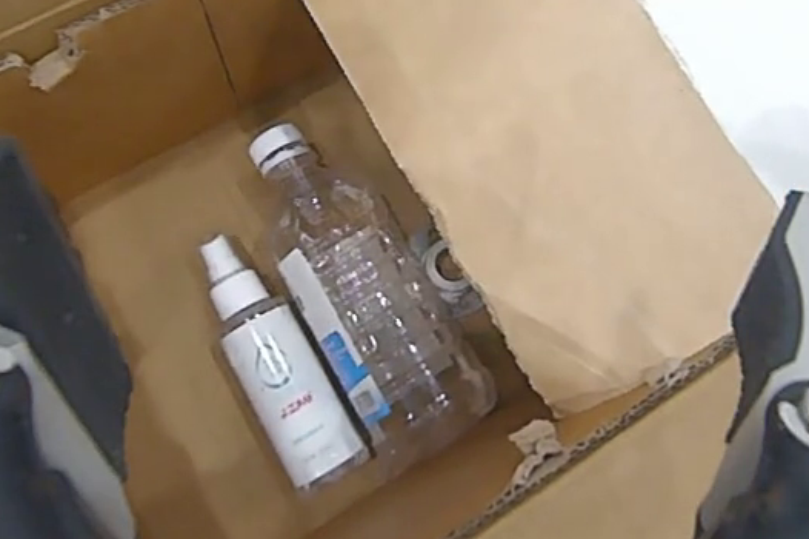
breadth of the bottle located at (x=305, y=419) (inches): 1.5
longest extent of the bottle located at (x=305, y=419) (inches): 5.2
